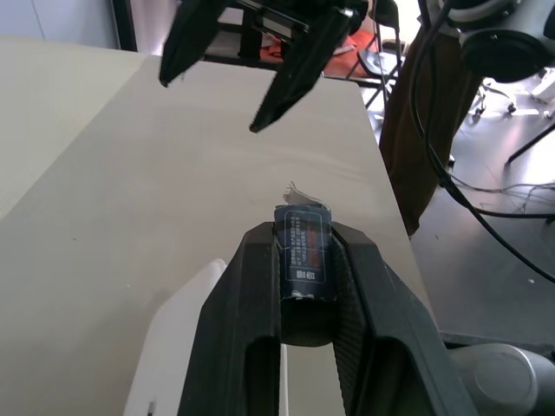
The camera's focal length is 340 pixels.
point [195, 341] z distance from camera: 0.06 m
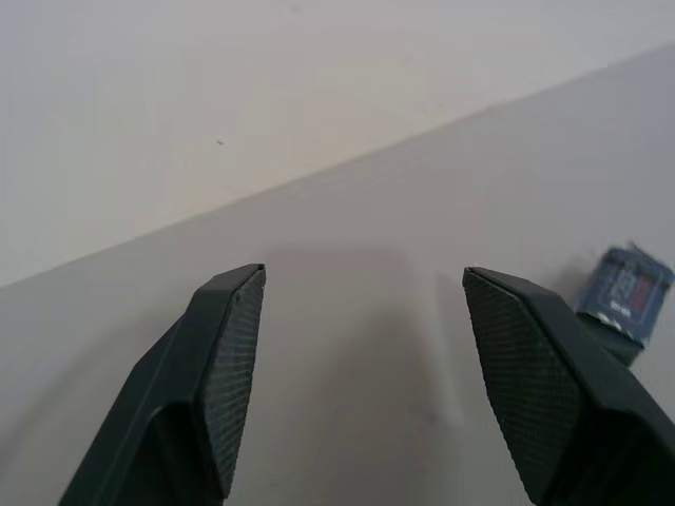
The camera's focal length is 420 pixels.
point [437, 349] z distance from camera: 0.12 m
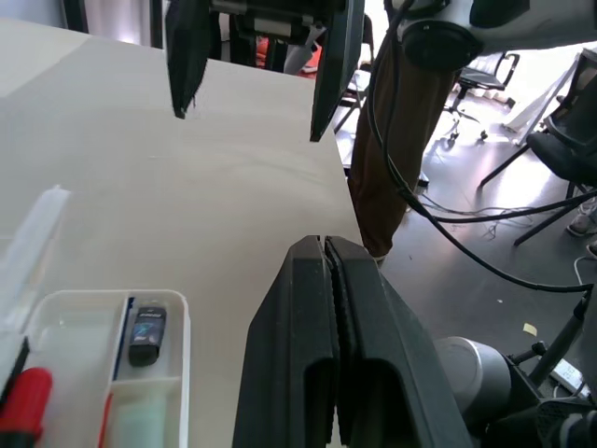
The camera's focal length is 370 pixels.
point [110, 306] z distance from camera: 0.24 m
